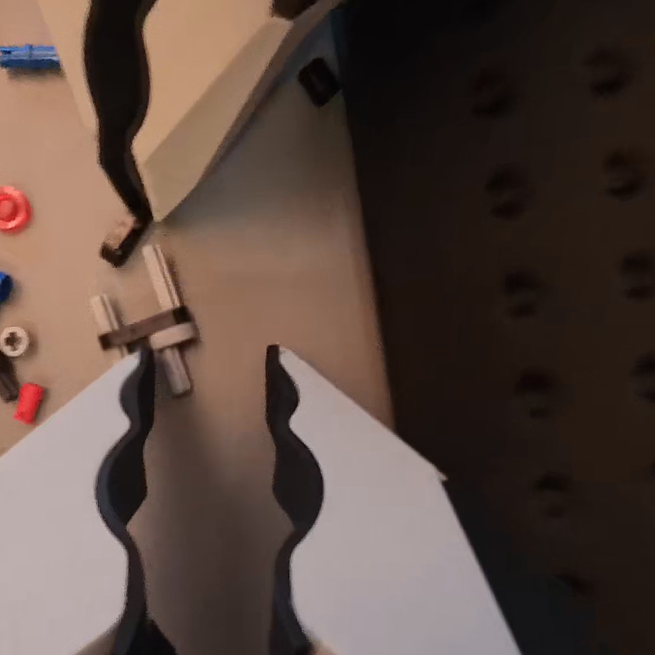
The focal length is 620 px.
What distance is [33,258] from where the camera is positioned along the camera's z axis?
15.2 cm

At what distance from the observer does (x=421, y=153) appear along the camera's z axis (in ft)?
0.49

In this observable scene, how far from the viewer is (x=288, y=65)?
0.17m

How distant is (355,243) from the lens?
16.2 cm

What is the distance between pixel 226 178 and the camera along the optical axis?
6.30 inches

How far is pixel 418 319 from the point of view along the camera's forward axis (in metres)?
0.15
